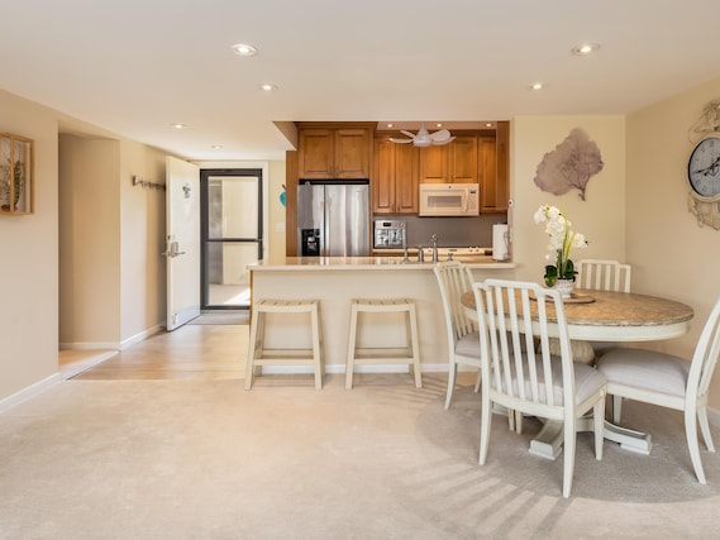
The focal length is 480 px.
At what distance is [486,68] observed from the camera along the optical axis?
2683 millimetres

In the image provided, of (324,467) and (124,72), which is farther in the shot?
(124,72)

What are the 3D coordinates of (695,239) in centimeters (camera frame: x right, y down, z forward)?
(212, -19, 297)

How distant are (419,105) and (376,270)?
1.27m

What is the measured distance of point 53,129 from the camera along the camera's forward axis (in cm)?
365

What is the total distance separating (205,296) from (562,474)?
18.0ft

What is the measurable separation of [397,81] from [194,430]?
2374 millimetres

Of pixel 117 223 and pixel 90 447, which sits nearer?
pixel 90 447

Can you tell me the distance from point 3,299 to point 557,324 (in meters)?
3.35

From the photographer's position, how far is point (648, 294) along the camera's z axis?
3.45 meters

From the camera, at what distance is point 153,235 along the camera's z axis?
17.9 feet

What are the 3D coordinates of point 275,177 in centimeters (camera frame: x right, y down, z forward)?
(-113, -124, 649)

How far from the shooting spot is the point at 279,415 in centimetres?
300

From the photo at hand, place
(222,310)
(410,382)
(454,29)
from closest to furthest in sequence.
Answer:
(454,29) → (410,382) → (222,310)

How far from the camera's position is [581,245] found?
2611 mm

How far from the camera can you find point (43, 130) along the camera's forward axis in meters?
3.53

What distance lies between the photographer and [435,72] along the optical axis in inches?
108

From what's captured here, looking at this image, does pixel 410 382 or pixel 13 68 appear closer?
pixel 13 68

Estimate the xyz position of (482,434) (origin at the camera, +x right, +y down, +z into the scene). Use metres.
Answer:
(0.60, 0.80, 2.32)

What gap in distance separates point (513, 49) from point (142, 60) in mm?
1930

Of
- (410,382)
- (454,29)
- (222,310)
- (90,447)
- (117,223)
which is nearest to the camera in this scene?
(454,29)

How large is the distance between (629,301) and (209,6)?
2542 millimetres

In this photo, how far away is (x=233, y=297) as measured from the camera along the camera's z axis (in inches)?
271
